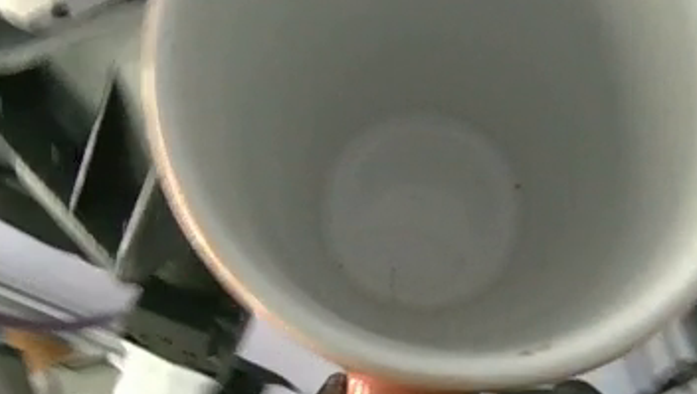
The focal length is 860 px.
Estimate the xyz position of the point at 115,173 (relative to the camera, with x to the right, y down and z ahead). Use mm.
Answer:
(-61, -6, 232)

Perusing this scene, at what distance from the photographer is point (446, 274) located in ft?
0.459

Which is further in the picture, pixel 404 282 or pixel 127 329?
pixel 127 329

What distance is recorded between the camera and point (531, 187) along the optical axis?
0.137 meters

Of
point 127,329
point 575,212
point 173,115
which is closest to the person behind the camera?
point 173,115

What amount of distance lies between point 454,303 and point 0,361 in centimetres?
69.0

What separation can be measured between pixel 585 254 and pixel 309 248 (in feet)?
0.133

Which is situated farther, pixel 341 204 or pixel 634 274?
pixel 341 204

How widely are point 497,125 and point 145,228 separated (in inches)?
4.58

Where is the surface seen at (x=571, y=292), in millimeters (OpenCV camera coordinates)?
(30, 13, 111)

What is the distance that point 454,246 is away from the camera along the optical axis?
14.0 centimetres

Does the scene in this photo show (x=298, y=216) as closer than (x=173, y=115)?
No

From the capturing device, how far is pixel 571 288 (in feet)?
0.368

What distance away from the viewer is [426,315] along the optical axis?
133mm

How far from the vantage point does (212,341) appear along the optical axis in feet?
1.258

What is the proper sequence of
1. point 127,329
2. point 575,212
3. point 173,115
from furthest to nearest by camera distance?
point 127,329
point 575,212
point 173,115

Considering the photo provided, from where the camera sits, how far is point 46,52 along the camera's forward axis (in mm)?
223

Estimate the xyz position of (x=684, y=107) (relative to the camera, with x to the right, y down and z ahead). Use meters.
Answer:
(0.041, -0.011, 0.102)

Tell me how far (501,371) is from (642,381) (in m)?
0.636

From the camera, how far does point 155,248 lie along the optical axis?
227 mm

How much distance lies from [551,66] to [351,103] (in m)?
0.030

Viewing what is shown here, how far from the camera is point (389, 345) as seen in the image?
0.265 feet

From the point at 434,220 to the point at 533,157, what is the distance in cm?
1.9
